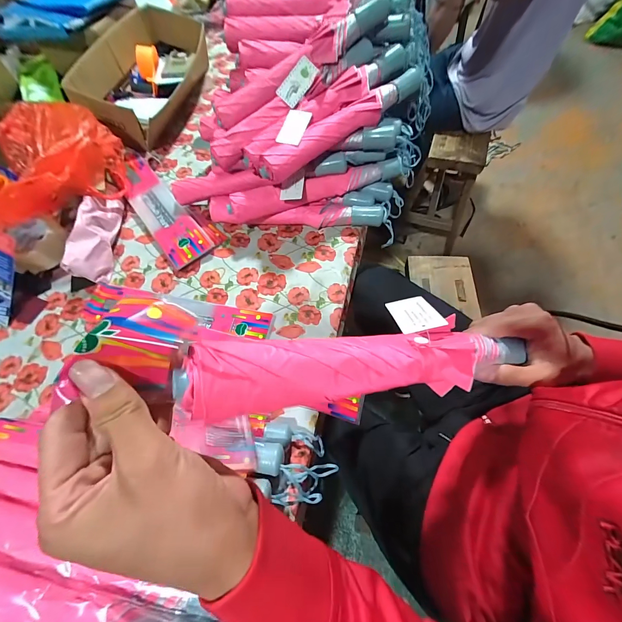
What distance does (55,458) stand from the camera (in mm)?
152

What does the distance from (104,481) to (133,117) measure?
2.650ft

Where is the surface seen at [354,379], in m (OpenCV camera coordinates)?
(0.031, 0.049, 0.220)

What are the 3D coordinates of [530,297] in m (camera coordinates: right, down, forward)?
(0.957, -0.058, 1.336)

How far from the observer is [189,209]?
65.2 cm

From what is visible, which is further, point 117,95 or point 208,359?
point 117,95

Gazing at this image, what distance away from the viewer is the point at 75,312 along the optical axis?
563 millimetres

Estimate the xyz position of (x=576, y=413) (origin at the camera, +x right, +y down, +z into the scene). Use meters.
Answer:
(0.199, 0.077, 0.230)

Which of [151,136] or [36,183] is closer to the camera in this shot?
[36,183]

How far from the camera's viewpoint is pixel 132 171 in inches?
27.05

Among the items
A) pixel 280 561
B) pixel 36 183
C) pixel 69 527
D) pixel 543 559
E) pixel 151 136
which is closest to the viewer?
pixel 69 527

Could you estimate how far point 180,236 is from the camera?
609 millimetres

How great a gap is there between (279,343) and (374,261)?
1264 mm

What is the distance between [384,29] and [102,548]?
0.746m

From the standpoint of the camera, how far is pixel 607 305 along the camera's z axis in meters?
1.246

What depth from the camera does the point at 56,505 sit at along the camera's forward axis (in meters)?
0.143

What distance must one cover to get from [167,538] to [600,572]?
0.757ft

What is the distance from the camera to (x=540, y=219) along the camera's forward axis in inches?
56.13

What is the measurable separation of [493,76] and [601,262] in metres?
1.006

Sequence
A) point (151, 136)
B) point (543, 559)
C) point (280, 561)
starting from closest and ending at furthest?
point (280, 561) → point (543, 559) → point (151, 136)

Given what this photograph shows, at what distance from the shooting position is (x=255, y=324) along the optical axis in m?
0.523

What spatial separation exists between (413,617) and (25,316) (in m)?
0.722

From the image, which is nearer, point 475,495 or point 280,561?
point 280,561
